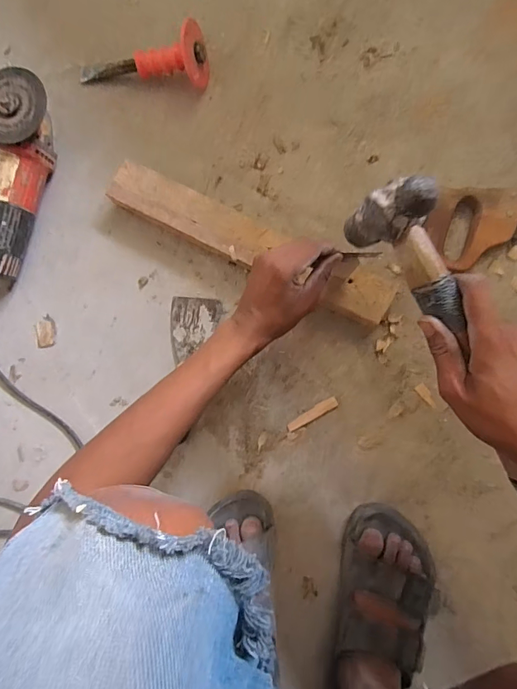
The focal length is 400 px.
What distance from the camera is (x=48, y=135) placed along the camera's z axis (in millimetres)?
564

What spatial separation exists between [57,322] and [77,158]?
245 millimetres

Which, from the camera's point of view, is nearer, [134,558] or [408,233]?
[134,558]

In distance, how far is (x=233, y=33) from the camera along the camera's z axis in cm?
59.0

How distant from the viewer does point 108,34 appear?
0.614 m

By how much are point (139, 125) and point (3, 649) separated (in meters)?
0.638

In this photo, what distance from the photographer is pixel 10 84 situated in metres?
0.523

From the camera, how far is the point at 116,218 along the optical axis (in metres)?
0.586

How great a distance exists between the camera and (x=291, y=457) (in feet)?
1.767

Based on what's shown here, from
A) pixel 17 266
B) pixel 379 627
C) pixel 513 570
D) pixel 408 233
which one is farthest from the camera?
pixel 17 266

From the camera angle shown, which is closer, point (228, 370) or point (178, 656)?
point (178, 656)

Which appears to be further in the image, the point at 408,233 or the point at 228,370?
the point at 228,370

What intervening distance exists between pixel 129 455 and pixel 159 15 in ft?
2.121

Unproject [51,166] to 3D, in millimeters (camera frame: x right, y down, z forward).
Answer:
(-305, -262, 591)

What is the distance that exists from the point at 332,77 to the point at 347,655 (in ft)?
2.417

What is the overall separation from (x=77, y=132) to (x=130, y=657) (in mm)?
669

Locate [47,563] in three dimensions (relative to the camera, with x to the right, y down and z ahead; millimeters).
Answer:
(-77, 80, 146)

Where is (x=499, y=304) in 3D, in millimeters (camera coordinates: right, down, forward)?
(317, -52, 529)

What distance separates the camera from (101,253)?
58.9cm

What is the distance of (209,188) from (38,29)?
376mm

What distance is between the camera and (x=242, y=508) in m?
0.526

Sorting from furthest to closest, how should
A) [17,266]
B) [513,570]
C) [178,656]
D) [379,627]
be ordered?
1. [17,266]
2. [513,570]
3. [379,627]
4. [178,656]

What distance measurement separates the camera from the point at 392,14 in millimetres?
568
